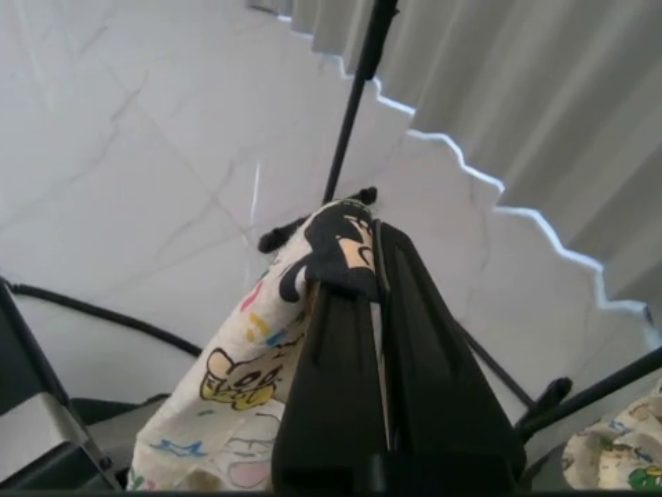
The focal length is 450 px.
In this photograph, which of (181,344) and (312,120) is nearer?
(181,344)

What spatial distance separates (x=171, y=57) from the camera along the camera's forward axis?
161.2 cm

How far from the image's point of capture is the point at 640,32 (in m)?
1.038

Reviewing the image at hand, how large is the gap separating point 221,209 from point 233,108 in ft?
1.517

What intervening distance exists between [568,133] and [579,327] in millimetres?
550

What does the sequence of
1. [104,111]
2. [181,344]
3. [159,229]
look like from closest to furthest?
[181,344] < [159,229] < [104,111]

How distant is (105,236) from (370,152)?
2.819 ft

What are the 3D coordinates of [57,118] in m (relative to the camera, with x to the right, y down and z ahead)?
(-0.809, -0.385, 1.299)

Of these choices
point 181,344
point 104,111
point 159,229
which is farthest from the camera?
point 104,111

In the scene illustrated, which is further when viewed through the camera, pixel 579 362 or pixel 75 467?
pixel 579 362

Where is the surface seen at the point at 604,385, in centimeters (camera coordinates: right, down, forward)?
(48.2, 24.2, 77.6)

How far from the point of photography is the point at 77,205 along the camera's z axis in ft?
3.691

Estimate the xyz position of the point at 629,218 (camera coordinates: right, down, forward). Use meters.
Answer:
(0.836, -0.083, 1.235)

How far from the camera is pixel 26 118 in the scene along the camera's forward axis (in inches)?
50.01

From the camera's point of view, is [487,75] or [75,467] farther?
[487,75]

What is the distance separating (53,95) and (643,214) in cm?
175.7

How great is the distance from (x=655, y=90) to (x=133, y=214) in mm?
1341

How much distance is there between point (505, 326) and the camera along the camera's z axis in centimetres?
119.2

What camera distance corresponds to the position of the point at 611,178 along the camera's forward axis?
1220mm

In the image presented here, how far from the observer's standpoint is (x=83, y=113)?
4.366ft

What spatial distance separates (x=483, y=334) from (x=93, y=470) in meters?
0.991

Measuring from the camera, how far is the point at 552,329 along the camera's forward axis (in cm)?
121.8

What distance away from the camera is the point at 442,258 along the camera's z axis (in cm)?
129.2
